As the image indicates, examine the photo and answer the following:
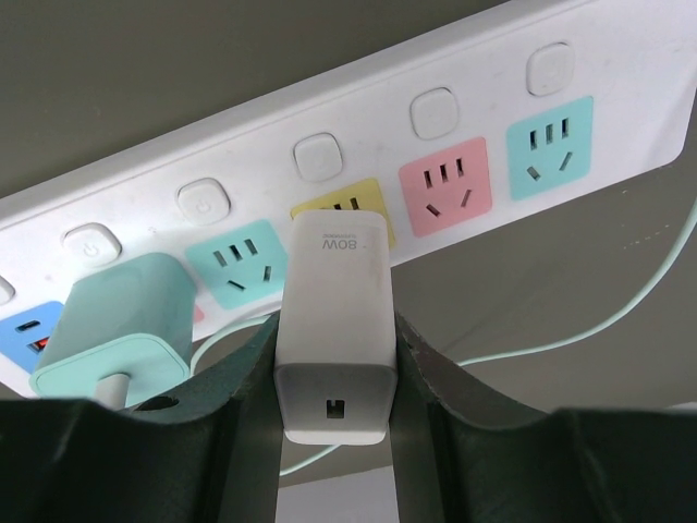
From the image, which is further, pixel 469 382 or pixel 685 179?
pixel 685 179

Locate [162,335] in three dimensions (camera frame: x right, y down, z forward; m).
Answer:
(-0.056, 0.021, 0.127)

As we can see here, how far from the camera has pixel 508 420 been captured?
0.065m

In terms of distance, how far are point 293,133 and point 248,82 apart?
0.033 m

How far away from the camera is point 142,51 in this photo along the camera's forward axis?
0.466 ft

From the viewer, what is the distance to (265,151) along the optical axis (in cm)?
14.1

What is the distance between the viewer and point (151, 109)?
153 millimetres

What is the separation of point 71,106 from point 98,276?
60mm

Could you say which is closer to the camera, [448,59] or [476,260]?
[448,59]

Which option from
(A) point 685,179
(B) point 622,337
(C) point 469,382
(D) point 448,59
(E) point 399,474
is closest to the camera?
(C) point 469,382

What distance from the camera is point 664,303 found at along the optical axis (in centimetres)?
28.9

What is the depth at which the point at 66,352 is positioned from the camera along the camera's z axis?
0.124 metres

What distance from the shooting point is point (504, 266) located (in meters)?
0.236

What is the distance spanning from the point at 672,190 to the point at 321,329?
222 millimetres

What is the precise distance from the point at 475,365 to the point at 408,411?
0.689 feet

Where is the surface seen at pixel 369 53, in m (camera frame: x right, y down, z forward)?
(0.008, -0.078, 0.157)

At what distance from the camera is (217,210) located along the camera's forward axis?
148mm
